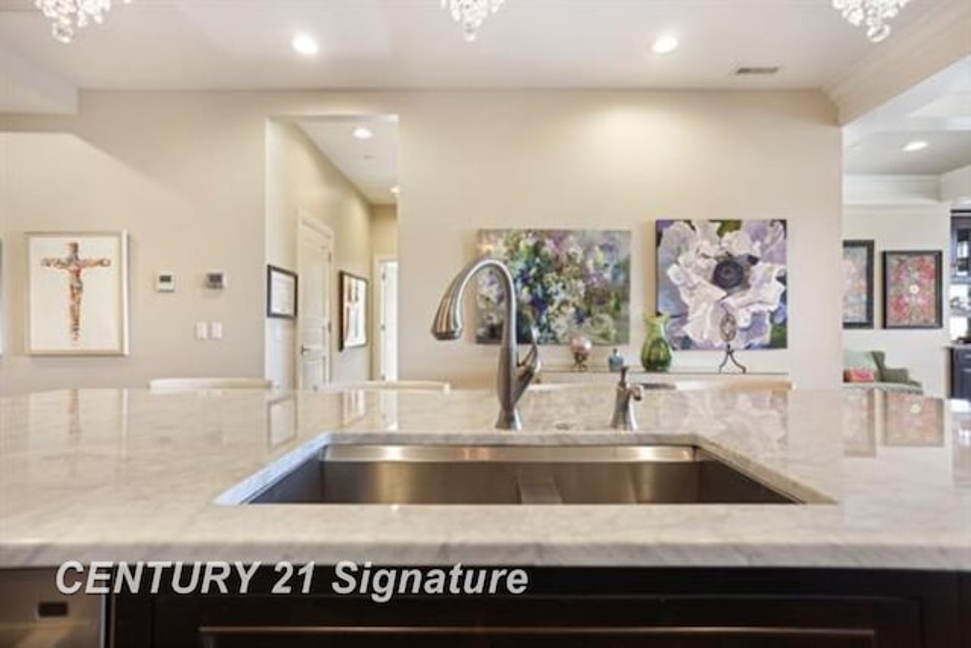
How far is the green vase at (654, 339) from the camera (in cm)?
397.3
